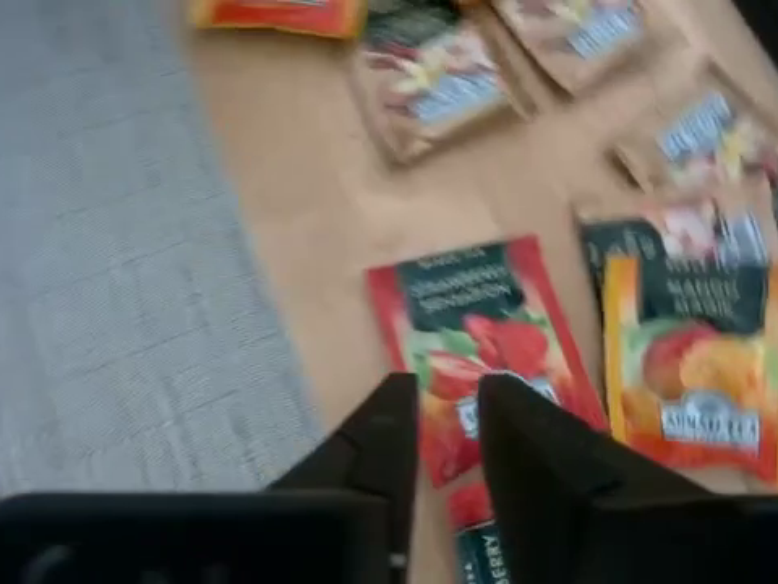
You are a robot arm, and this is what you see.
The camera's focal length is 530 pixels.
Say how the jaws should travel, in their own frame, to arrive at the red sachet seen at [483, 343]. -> Right 0.8 in, down 0.9 in and forward 2.7 in
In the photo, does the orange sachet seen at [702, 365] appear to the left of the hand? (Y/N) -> N
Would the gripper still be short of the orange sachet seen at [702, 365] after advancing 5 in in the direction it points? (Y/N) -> N
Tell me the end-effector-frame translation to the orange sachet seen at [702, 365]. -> Right 3.8 in, down 1.2 in and forward 2.6 in
